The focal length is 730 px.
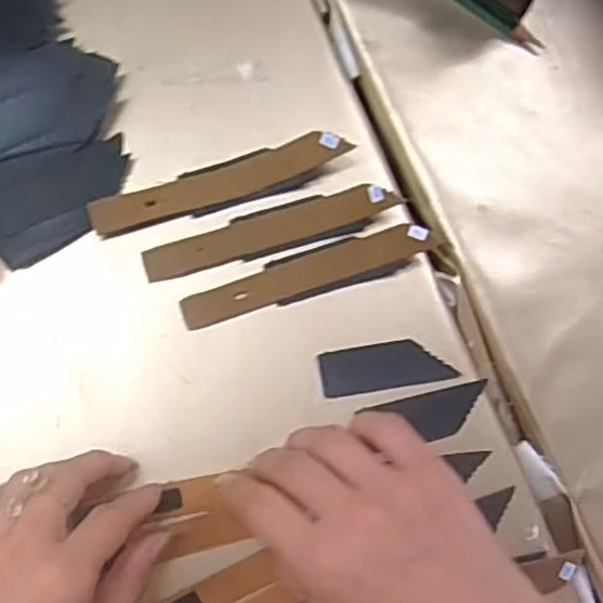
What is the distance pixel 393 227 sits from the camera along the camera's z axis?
37.0 cm

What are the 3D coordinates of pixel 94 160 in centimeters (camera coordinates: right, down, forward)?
(-10.3, -6.7, 36.0)

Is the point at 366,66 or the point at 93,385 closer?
the point at 93,385

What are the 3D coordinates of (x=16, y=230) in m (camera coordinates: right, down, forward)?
(-0.139, -0.033, 0.347)

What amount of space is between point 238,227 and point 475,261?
0.392 ft

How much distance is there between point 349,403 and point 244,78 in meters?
0.172

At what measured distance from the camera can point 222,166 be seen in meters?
0.373

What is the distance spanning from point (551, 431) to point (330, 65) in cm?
21.4

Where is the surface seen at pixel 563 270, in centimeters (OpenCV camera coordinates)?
(12.8, -1.3, 38.2)

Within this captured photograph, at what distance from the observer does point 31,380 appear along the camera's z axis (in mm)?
344

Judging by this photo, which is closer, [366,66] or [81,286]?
[81,286]

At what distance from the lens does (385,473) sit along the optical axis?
28.2 centimetres

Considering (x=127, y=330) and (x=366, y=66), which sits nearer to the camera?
(x=127, y=330)

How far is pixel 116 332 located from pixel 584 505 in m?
0.244

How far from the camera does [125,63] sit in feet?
1.228

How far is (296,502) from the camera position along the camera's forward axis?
28.3 centimetres

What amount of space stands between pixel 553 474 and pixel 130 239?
0.784ft

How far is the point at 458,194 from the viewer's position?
38.4cm

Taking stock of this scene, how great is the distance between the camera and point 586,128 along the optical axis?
1.300ft

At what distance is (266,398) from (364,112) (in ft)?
0.507

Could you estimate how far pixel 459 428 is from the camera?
1.185 feet
